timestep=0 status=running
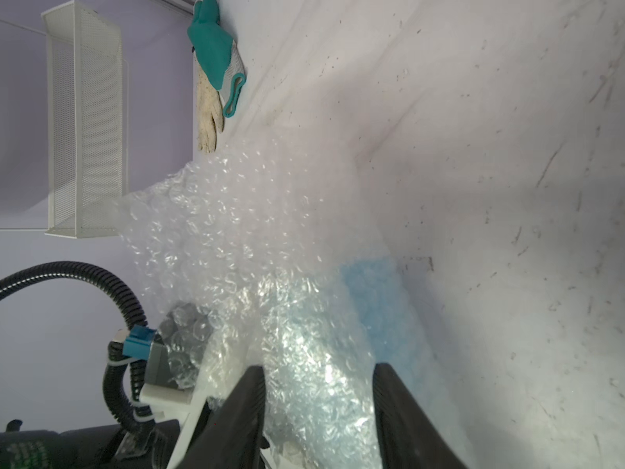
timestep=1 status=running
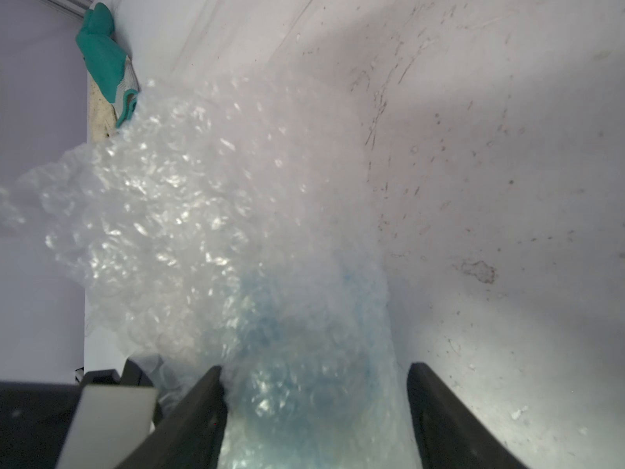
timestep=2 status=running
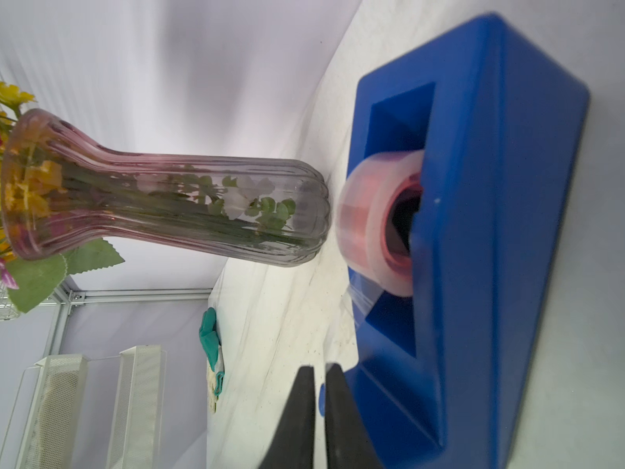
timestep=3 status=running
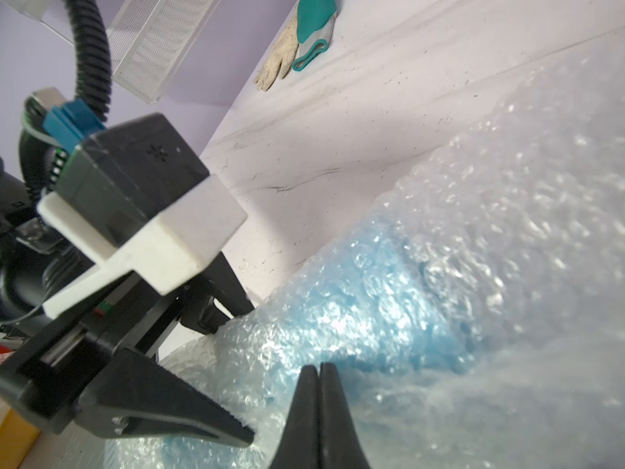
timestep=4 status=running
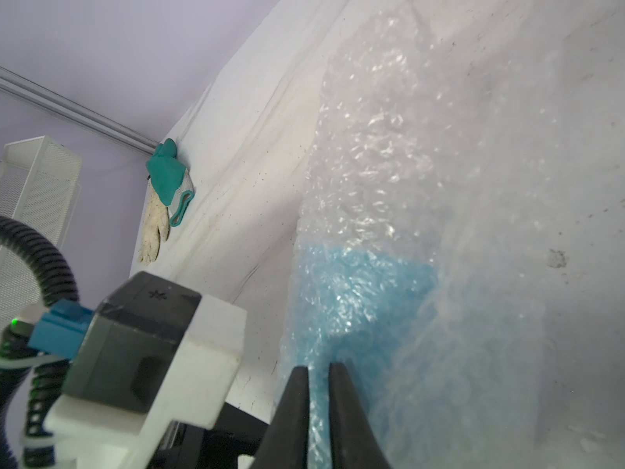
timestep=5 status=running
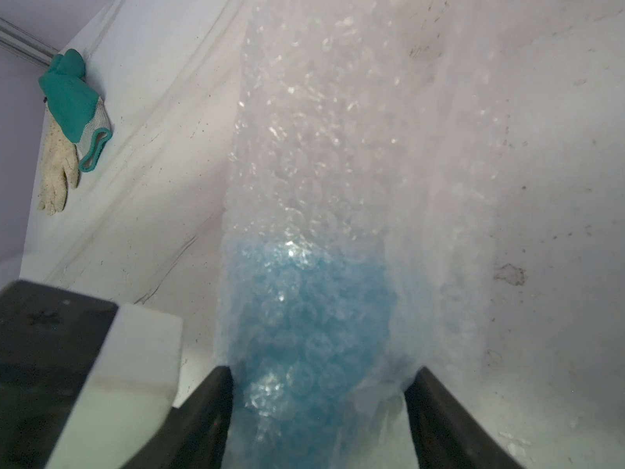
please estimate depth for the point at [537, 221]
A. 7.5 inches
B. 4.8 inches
B
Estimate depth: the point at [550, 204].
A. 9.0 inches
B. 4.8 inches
B
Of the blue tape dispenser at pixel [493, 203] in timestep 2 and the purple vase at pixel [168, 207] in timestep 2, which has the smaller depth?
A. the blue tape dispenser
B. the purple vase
A
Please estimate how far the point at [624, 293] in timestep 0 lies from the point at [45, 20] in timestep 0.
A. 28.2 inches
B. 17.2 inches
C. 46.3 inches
A
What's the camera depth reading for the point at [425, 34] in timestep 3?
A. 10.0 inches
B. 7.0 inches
A
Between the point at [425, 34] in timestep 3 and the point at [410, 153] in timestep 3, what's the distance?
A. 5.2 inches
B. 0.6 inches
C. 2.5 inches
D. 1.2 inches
A
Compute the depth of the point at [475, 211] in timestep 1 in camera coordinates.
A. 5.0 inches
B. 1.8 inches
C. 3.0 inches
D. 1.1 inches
A
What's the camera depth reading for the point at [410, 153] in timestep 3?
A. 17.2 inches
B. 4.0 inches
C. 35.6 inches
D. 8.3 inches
D
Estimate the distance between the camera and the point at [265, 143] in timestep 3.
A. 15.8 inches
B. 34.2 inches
A
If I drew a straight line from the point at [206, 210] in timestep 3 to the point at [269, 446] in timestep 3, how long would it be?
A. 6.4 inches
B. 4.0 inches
B
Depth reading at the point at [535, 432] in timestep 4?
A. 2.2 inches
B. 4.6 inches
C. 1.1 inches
B
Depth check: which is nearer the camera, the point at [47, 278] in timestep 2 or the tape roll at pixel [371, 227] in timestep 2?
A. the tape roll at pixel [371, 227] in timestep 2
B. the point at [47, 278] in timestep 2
A
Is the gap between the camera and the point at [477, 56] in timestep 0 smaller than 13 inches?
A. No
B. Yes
B
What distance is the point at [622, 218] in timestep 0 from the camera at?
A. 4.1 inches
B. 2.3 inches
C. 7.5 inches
A
